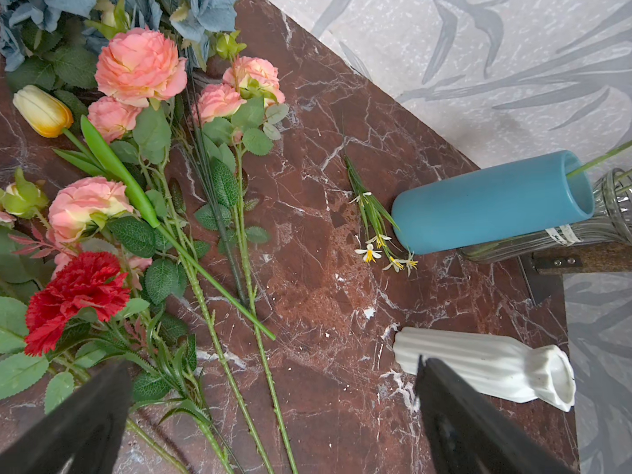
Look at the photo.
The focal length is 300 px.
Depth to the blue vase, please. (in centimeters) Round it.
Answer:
36 cm
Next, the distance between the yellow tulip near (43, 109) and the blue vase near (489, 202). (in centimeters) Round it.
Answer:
48 cm
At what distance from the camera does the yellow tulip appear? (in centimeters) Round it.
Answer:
26 cm
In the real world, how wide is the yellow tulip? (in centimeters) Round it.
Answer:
3 cm
